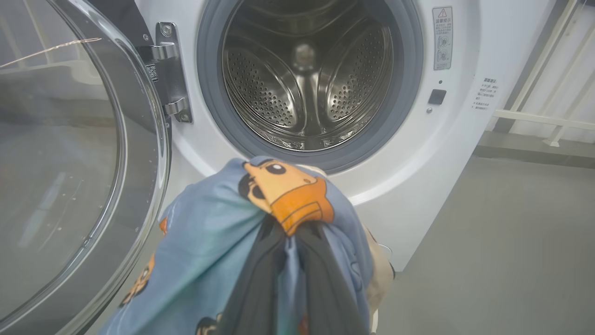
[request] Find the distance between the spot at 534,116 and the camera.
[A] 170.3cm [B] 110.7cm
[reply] [B]
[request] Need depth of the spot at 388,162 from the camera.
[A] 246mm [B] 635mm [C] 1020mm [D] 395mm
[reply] [D]
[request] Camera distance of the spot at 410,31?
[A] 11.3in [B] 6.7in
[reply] [A]
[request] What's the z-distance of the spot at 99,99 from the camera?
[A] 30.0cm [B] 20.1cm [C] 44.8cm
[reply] [B]
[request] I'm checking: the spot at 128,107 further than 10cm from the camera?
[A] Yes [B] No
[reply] [A]
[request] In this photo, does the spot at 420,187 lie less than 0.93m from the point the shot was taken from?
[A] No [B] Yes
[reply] [B]
